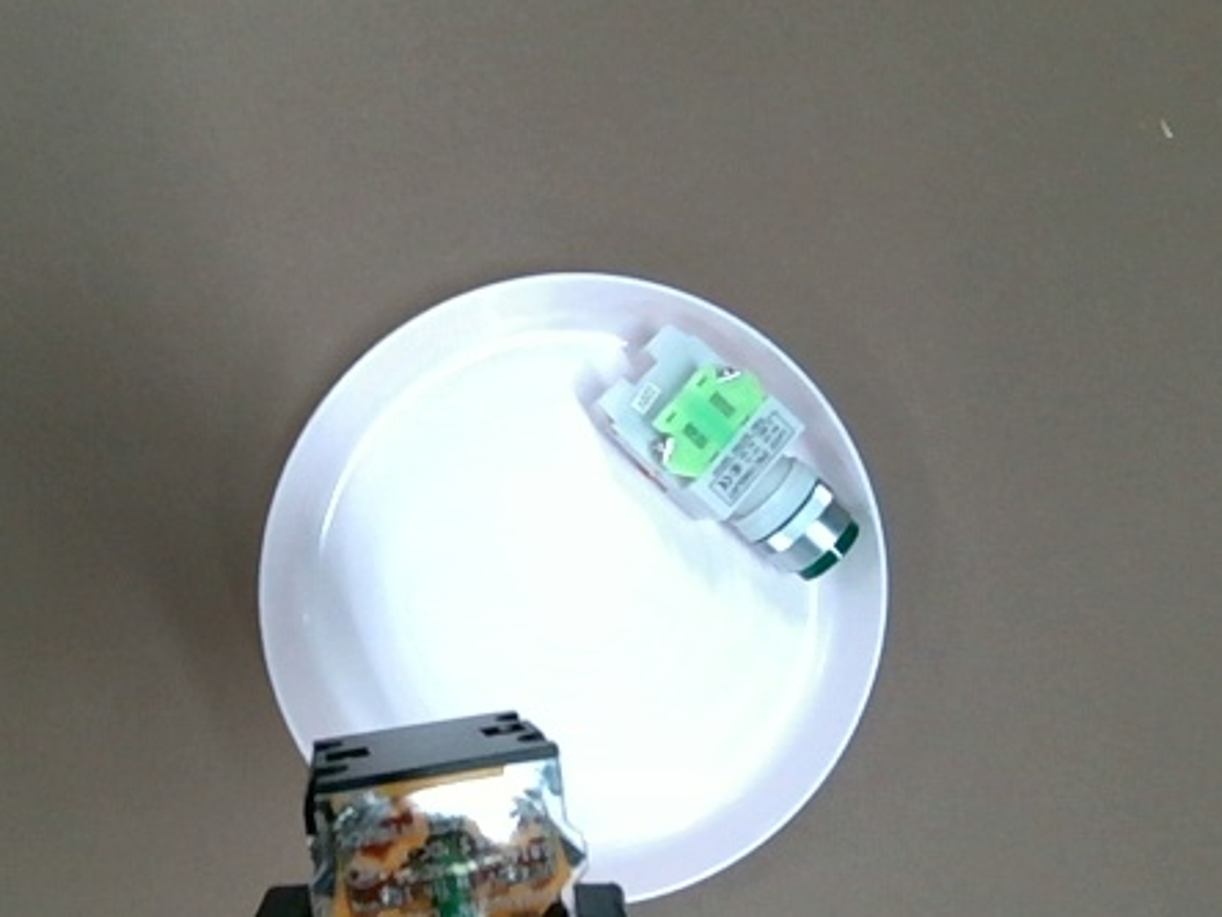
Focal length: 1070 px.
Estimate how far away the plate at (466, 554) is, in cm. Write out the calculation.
Actual span ≈ 18.3 cm
Opposite edges: (301, 438), (870, 689)
Apparent span = sqrt((870 - 301)^2 + (689 - 438)^2) = 622 px
Distance from the camera = focal length * actual span / apparent span = 1070 * 18.3 / 622 = 31.5 cm
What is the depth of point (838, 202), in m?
0.33
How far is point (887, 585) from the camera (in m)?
0.34
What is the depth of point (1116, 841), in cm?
35.0
